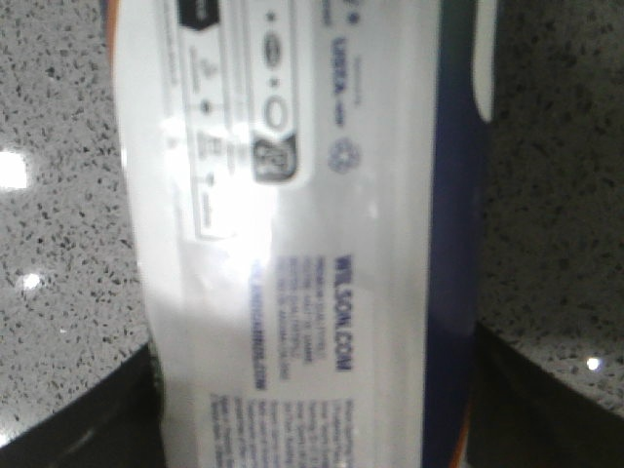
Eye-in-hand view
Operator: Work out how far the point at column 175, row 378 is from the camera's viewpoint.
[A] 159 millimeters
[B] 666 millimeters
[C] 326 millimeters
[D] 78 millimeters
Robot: [D] 78 millimeters
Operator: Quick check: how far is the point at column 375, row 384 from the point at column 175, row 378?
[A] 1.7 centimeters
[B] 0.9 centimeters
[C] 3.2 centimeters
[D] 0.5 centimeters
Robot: [C] 3.2 centimeters
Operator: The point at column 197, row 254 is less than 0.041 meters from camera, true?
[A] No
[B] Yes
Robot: [A] No
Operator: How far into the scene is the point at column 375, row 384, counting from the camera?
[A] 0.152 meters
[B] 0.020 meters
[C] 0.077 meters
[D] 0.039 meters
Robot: [C] 0.077 meters
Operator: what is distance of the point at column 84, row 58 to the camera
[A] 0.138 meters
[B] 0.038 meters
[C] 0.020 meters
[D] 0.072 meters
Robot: [A] 0.138 meters
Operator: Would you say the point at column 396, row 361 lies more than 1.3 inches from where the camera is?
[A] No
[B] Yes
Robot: [B] Yes
